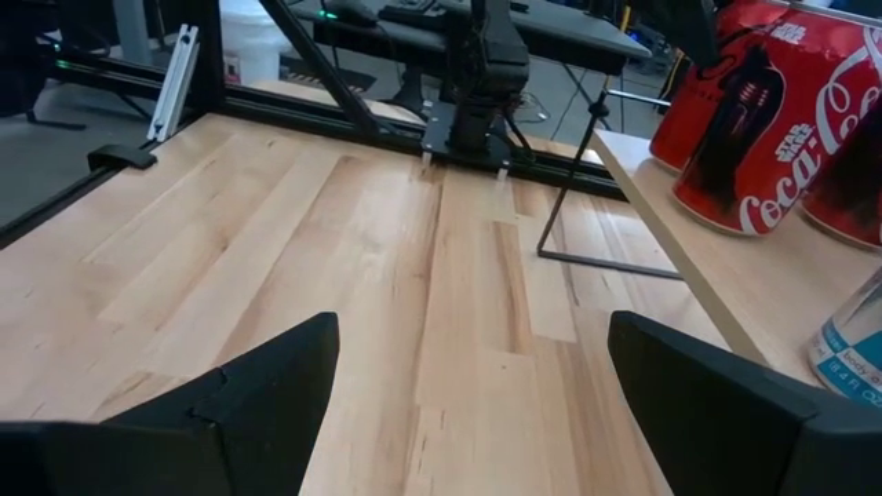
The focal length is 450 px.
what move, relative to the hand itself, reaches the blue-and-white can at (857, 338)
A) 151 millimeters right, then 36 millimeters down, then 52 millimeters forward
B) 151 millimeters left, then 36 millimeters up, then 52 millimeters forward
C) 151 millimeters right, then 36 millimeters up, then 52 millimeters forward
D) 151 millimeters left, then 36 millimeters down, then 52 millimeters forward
A
